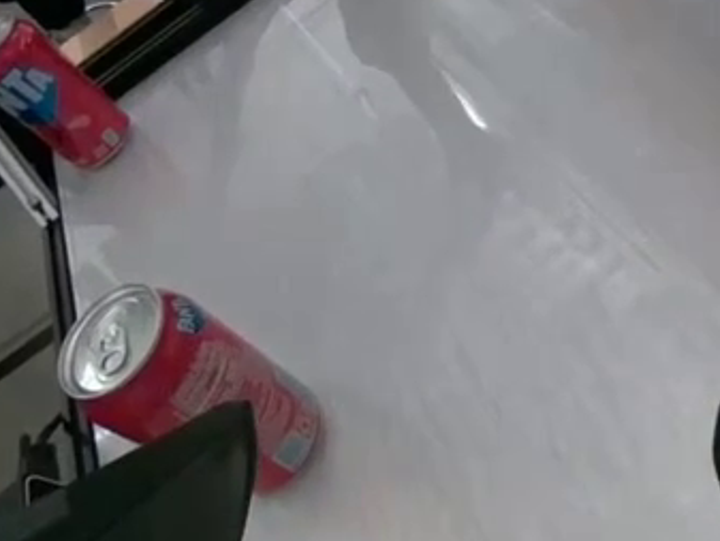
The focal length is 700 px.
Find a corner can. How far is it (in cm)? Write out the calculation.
Location: (45, 93)
Endpoints: (18, 120), (74, 64)
Apparent size = sqrt((74 - 18)^2 + (120 - 64)^2) = 79 px
True size: about 6.3 cm
Distance = focal length * true size / apparent size = 700 * 6.3 / 79 = 55.8 cm
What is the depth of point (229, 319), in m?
0.45
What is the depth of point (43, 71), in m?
0.54
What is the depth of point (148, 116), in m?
0.63
